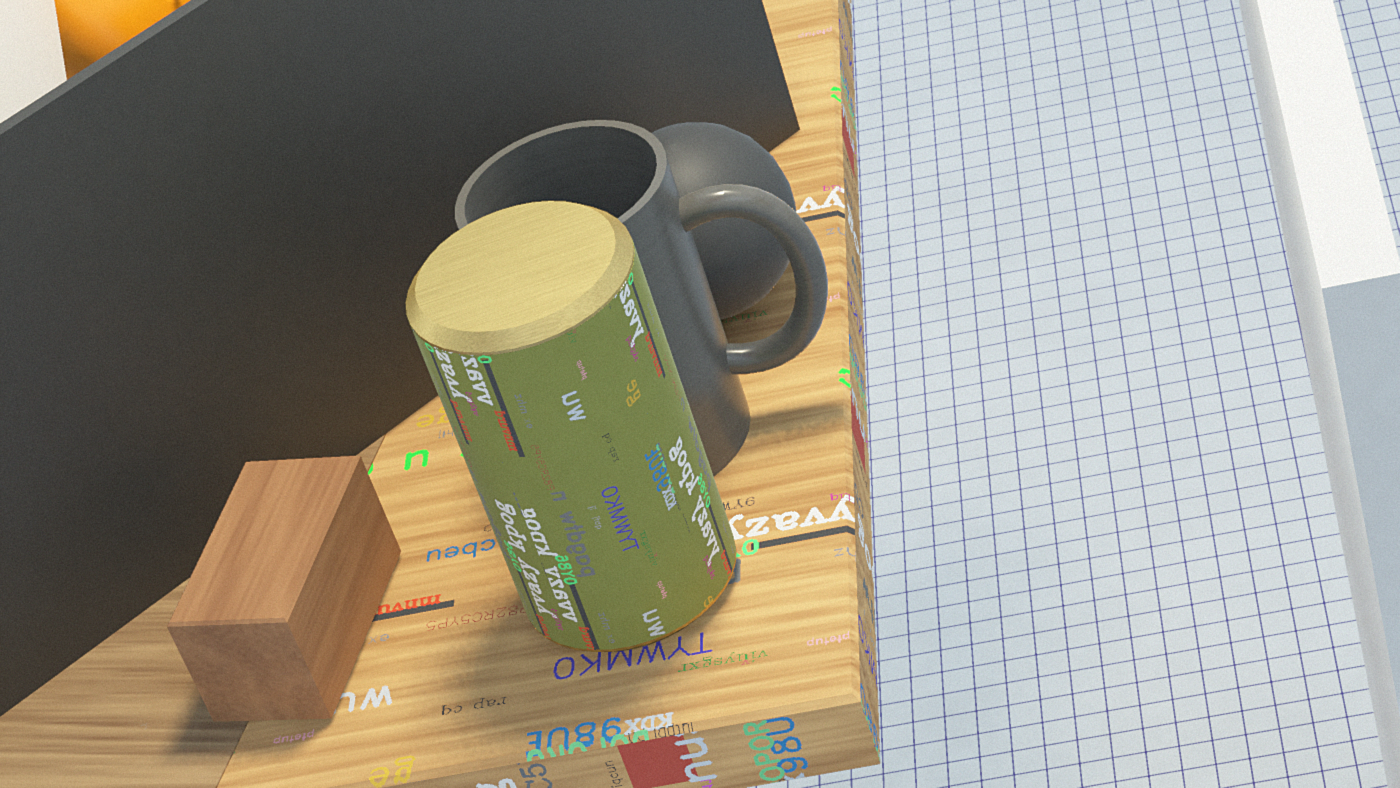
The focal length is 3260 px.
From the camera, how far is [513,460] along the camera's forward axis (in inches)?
35.67

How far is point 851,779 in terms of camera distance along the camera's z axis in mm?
1799

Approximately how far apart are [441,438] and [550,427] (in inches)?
6.55

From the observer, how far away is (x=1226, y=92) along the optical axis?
7.253 feet

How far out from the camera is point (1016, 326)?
207.3 cm

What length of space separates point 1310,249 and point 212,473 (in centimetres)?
36.2

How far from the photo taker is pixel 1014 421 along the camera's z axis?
6.564 feet

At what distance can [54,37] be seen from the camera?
40.96 inches

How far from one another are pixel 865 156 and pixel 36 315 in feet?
4.417

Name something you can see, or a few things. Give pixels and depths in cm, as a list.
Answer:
- can [574, 424]: 89.6 cm

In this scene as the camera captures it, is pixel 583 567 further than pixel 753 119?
No

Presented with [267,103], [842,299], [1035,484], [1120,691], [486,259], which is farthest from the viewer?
[1035,484]

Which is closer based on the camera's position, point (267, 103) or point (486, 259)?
point (486, 259)

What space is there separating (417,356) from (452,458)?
1.52 inches

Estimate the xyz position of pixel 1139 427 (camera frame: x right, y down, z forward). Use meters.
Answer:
(0.265, 0.020, 1.966)

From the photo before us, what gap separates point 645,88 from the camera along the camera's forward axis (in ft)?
3.565

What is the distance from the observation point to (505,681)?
3.138ft

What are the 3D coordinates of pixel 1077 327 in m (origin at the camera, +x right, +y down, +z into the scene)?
(0.238, -0.042, 2.056)
